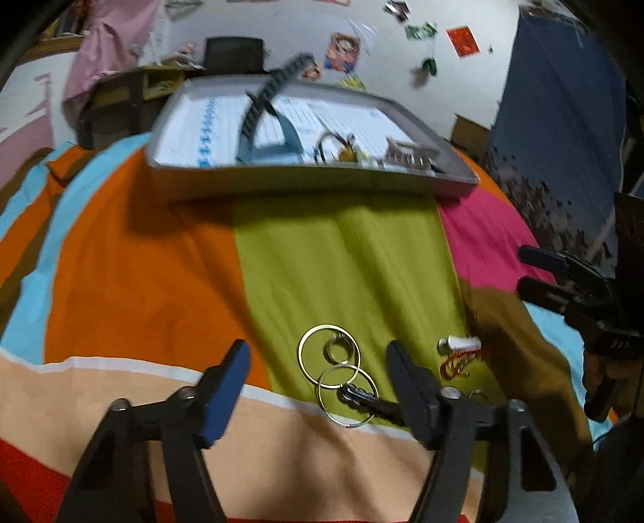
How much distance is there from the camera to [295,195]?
7.76 inches

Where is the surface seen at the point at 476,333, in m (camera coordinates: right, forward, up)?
(0.155, 0.203, -0.052)

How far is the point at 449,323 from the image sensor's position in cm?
20.3

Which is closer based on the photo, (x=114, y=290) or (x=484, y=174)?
(x=114, y=290)

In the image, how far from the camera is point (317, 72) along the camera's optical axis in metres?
1.430

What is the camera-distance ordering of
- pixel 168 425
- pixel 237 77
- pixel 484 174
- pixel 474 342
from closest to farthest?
pixel 168 425, pixel 474 342, pixel 237 77, pixel 484 174

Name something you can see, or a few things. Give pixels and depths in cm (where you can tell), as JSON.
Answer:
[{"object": "black hairband", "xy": [264, 105], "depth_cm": 13.0}, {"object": "black clip", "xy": [368, 402], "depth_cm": 14.4}, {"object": "grey tray", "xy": [314, 180], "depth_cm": 17.8}, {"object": "dark blue curtain", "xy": [564, 121]}]

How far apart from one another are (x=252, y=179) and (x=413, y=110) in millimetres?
2333

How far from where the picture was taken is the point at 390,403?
14.6 cm

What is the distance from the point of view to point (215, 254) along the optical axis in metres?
0.166

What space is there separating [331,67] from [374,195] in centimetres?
198.8

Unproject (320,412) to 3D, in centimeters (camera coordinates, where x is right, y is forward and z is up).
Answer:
(0.1, 13.5, -8.0)

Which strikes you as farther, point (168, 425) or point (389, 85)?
point (389, 85)

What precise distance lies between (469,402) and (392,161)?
0.757ft

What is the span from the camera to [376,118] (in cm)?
32.0

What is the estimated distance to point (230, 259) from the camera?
0.168m

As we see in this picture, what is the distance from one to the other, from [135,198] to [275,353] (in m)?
0.184

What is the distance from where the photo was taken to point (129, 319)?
0.128m
